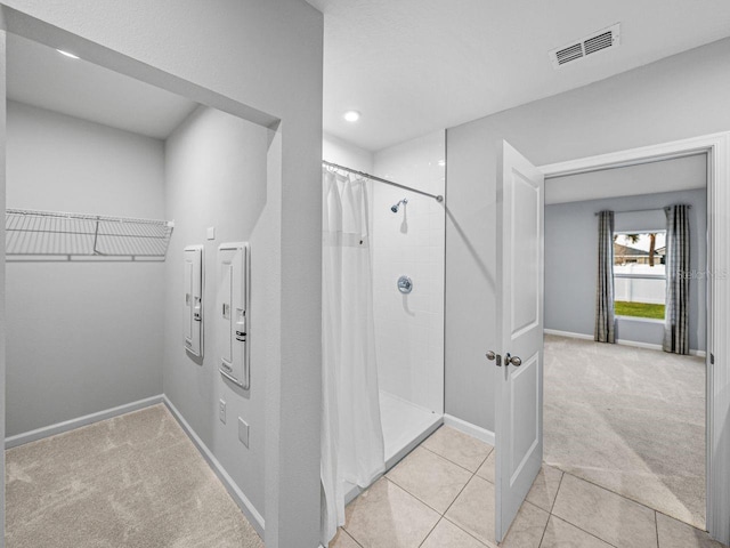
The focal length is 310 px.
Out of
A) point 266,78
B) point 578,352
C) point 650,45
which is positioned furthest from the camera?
point 578,352

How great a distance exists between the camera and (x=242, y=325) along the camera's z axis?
1732 mm

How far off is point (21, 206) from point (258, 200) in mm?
2011

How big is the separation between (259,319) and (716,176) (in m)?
2.37

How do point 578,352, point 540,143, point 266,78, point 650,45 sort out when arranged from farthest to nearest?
point 578,352
point 540,143
point 650,45
point 266,78

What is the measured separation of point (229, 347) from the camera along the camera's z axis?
72.1 inches

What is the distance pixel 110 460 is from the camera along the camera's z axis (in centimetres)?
212

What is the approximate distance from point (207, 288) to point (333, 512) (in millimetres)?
1551

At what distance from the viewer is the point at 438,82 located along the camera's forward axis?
6.28 ft

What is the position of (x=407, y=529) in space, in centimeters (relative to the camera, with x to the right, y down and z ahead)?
(22, 132, 161)

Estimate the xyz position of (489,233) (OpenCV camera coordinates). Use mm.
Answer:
(947, -307, 2357)

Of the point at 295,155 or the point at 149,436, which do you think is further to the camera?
the point at 149,436

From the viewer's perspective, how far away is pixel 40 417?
234 centimetres

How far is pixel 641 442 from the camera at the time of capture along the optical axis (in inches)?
95.7

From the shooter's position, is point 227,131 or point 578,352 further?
point 578,352

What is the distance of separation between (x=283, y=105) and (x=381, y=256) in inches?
76.8

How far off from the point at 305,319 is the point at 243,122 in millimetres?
1202

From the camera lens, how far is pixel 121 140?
266 centimetres

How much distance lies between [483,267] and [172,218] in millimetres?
2640

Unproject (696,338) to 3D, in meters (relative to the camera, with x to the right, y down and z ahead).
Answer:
(4.68, 0.91, 4.39)

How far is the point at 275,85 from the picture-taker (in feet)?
3.98

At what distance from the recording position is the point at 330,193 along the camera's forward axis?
1.73 meters

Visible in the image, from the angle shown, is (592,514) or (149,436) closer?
(592,514)
